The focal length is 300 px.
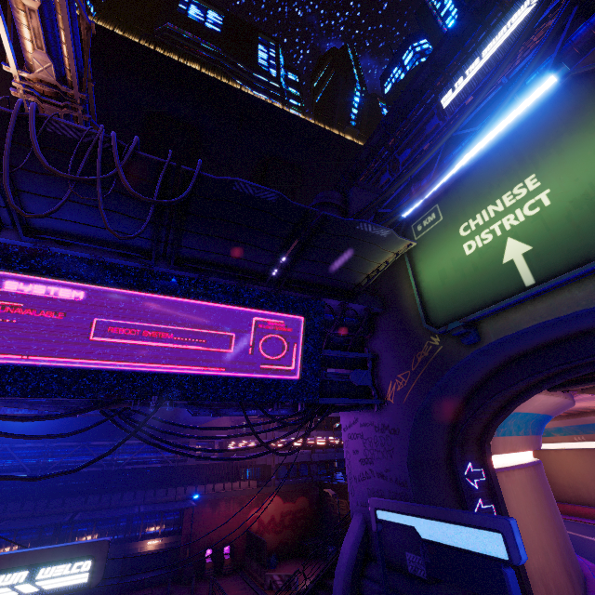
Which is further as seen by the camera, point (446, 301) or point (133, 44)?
point (133, 44)

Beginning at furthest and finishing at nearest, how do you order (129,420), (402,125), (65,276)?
(402,125), (129,420), (65,276)

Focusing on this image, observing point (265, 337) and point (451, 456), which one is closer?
point (265, 337)

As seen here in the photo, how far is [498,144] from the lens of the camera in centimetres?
1037

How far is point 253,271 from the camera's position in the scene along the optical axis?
12.1 meters

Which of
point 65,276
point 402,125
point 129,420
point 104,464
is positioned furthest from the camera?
point 402,125

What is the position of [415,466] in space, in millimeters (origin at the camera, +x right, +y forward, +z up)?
(4948, 12516, -7099)

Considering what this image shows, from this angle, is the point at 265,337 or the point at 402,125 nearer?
the point at 265,337

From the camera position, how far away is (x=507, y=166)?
997 cm

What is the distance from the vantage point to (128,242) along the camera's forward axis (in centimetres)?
1016

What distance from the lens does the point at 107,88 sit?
5584cm

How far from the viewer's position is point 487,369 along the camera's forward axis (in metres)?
12.0

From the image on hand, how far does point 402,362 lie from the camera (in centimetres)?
1357

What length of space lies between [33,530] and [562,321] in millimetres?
35686

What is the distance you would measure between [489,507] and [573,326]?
9.28 meters

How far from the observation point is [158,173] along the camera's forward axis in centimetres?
790

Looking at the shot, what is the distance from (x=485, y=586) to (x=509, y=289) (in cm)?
781

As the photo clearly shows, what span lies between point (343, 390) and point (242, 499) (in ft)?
75.1

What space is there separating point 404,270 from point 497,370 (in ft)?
18.7

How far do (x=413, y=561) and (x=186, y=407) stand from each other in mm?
10503

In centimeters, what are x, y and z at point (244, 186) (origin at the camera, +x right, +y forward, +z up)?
(-148, 838, 313)

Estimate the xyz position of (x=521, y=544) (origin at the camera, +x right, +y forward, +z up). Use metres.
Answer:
(5.16, 6.86, -5.69)

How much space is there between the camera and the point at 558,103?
8.88 meters
